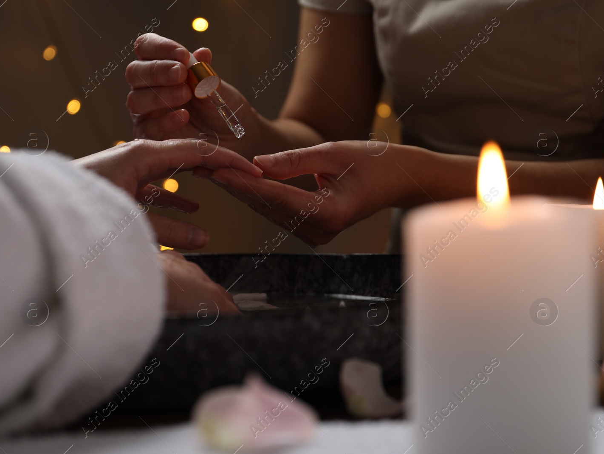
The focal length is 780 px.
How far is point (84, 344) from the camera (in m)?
0.580
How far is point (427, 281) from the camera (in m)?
0.547
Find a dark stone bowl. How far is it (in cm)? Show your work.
Location: (280, 329)
Edge pixels: (121, 403), (399, 292)
Apparent span = sqrt((399 - 121)**2 + (403 - 292)**2) = 299 px
Physical span ~ 24.0 cm
Depth = focal length * physical span / apparent span = 780 * 24.0 / 299 = 62.6 cm
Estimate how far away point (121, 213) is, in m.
0.615
